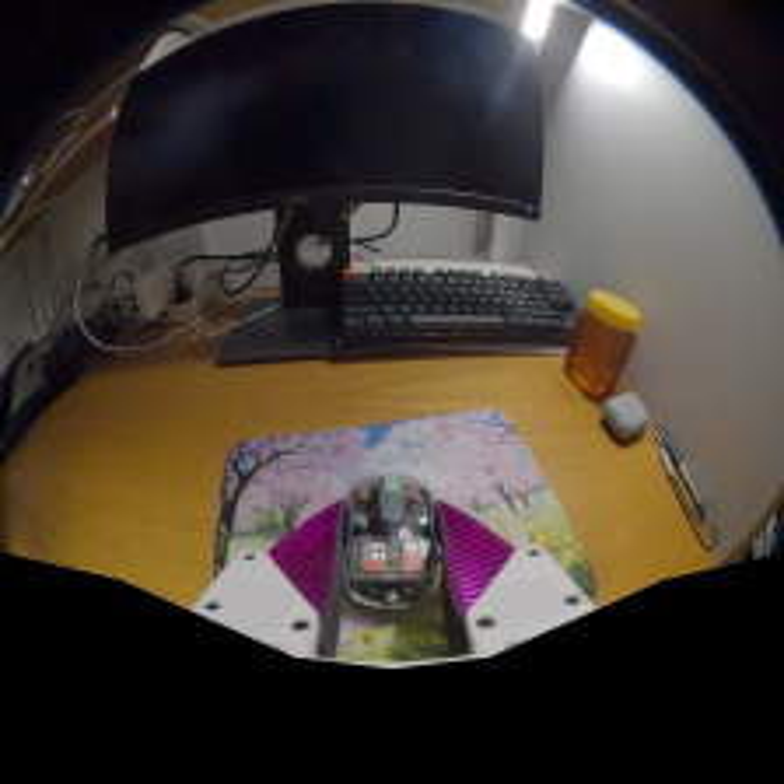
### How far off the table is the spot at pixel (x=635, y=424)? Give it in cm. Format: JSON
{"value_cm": 2.7}

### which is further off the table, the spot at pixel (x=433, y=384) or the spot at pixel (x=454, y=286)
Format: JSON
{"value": "spot at pixel (x=454, y=286)"}

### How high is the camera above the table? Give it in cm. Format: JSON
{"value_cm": 20.8}

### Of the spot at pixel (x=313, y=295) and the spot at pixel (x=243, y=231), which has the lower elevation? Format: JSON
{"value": "spot at pixel (x=313, y=295)"}

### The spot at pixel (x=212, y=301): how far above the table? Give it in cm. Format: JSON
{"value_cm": 0.0}

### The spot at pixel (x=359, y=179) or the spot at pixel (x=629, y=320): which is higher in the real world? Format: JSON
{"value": "spot at pixel (x=359, y=179)"}

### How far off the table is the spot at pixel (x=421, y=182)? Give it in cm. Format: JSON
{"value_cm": 20.2}

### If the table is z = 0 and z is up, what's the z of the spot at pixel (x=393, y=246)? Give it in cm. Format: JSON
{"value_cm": 6.4}

